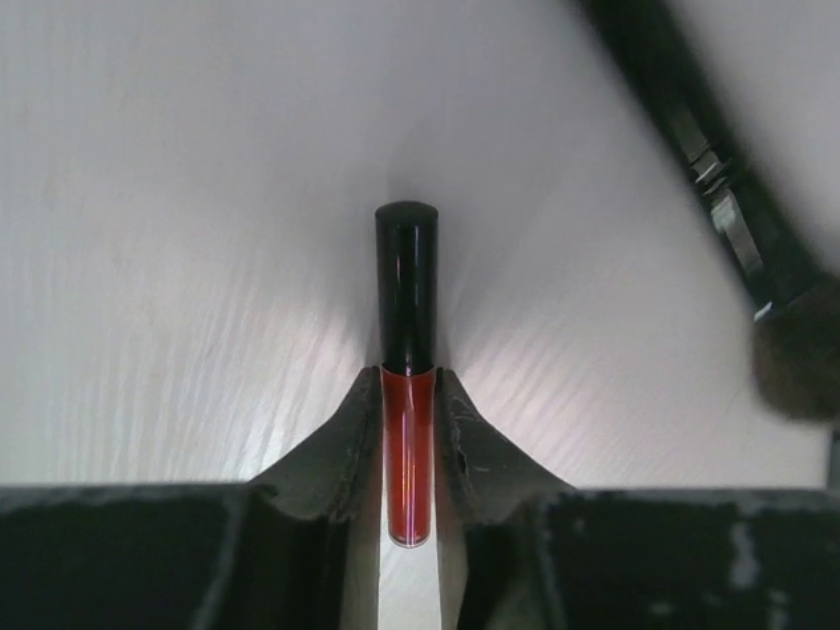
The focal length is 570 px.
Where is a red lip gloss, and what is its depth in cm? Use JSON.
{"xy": [403, 221], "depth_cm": 11.8}
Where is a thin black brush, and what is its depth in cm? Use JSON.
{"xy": [834, 354], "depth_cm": 12.7}
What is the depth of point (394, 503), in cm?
15.7
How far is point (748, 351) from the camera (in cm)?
14.4
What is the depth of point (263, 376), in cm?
15.0
